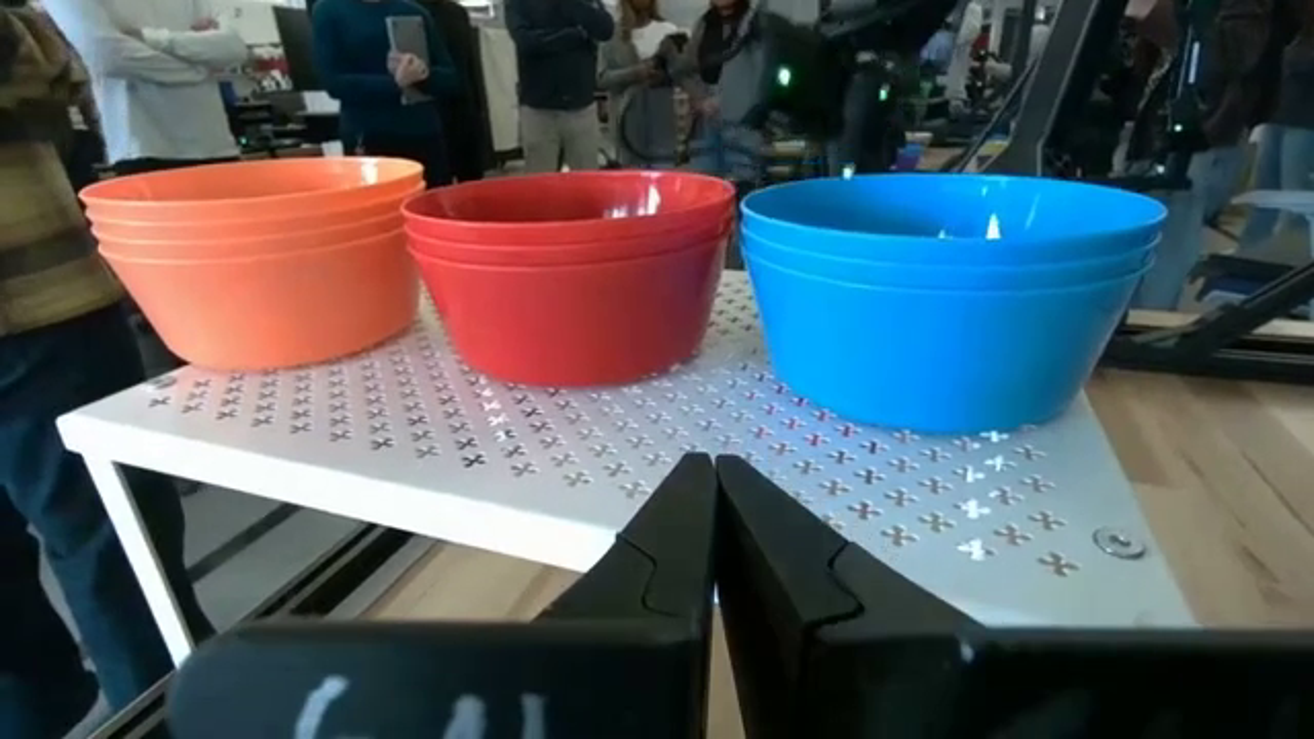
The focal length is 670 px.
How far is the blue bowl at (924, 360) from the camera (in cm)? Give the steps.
Actual size ≈ 9.4 cm
Edge pixels: (766, 339), (1096, 356)
Size in the image = √((1096 − 766)² + (356 − 339)²) = 330 px
Depth = focal length × actual size ÷ size in the image = 670 × 9.4 ÷ 330 = 19.1 cm
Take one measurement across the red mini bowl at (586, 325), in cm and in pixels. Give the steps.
Actual size ≈ 9.7 cm
Edge pixels: (443, 322), (710, 309)
Size in the image = √((710 − 443)² + (322 − 309)²) = 267 px
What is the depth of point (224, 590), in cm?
149.7
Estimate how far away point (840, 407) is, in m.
0.204
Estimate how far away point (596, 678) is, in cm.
3.5
